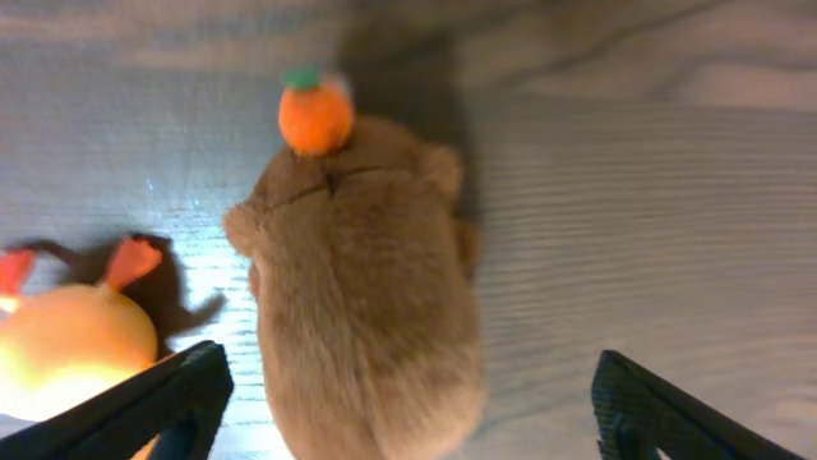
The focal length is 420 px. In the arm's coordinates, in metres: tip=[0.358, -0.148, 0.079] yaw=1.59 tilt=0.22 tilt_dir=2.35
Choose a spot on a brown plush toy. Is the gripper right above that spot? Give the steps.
Brown plush toy: pixel (359, 244)
Spot straight below the gripper: (395, 345)
Error right in the picture ≈ -0.009 m
Error up in the picture ≈ 0.024 m
Picture right, in the arm's axes = (cos(yaw), sin(yaw)) = (cos(1.59), sin(1.59)) = (-0.019, 1.000)
Picture up, in the arm's axes = (-sin(yaw), cos(yaw)) = (-1.000, -0.019)
Move = error right × picture right + error up × picture up = -0.009 × (-0.019, 1.000) + 0.024 × (-1.000, -0.019) = (-0.024, -0.009) m
New position = tip + move = (0.358, -0.148) + (-0.024, -0.009) = (0.334, -0.157) m
Length of the move = √((-0.024)² + (-0.009)²) = 0.026 m
Lined up (within 0.02 m)? 0.026 ≥ 0.02, so no
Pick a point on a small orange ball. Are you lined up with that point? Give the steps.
Small orange ball: pixel (315, 113)
Spot straight below the gripper: (395, 345)
Error right in the picture ≈ -0.020 m
Error up in the picture ≈ 0.059 m
Picture right, in the arm's axes = (cos(yaw), sin(yaw)) = (cos(1.59), sin(1.59)) = (-0.019, 1.000)
Picture up, in the arm's axes = (-sin(yaw), cos(yaw)) = (-1.000, -0.019)
Move = error right × picture right + error up × picture up = -0.020 × (-0.019, 1.000) + 0.059 × (-1.000, -0.019) = (-0.059, -0.021) m
New position = tip + move = (0.358, -0.148) + (-0.059, -0.021) = (0.299, -0.169) m
Length of the move = √((-0.059)² + (-0.021)²) = 0.063 m
Lined up (within 0.02 m)? 0.063 ≥ 0.02, so no
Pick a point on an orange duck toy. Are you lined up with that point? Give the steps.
Orange duck toy: pixel (78, 332)
Spot straight below the gripper: (395, 345)
Error right in the picture ≈ -0.104 m
Error up in the picture ≈ -0.014 m (measured in the arm's xy plane; from this camera angle, the point appears above the landing spot)
Picture right, in the arm's axes = (cos(yaw), sin(yaw)) = (cos(1.59), sin(1.59)) = (-0.019, 1.000)
Picture up, in the arm's axes = (-sin(yaw), cos(yaw)) = (-1.000, -0.019)
Move = error right × picture right + error up × picture up = -0.104 × (-0.019, 1.000) + (-0.014) × (-1.000, -0.019) = (0.016, -0.104) m
New position = tip + move = (0.358, -0.148) + (0.016, -0.104) = (0.374, -0.252) m
Length of the move = √(0.016² + (-0.104)²) = 0.105 m
Lined up (within 0.02 m)? 0.105 ≥ 0.02, so no
